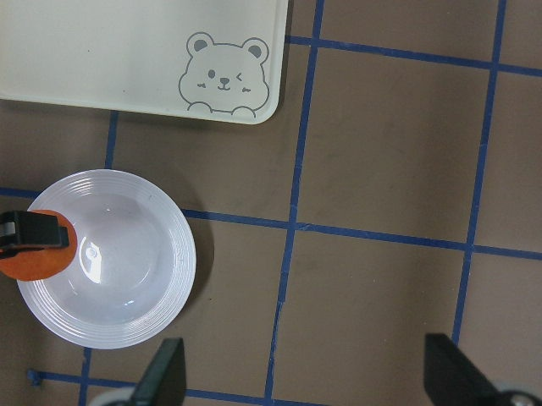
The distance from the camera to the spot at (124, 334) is 49.1 cm.
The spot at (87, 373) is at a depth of 52.0 cm.
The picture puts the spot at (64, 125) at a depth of 50.5 cm.
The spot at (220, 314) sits 51.6 cm from the camera.
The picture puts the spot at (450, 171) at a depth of 51.0 cm.
